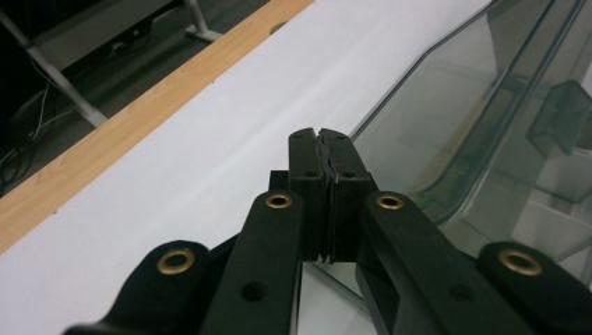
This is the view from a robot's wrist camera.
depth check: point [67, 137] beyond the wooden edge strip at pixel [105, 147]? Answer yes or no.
Yes
